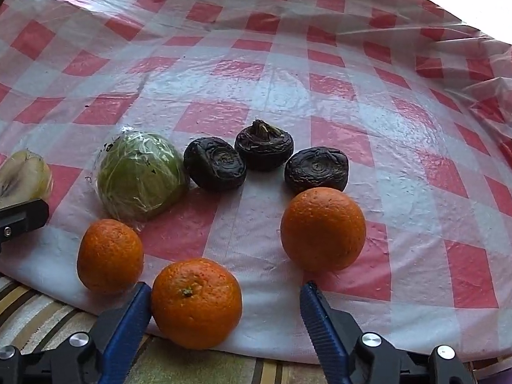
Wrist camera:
Prompt: Do you know how wide the orange located at (196, 297) is?
Response: 3.8 centimetres

Prompt: Estimate the camera's range to the orange located at (196, 297).
Response: 10.4 centimetres

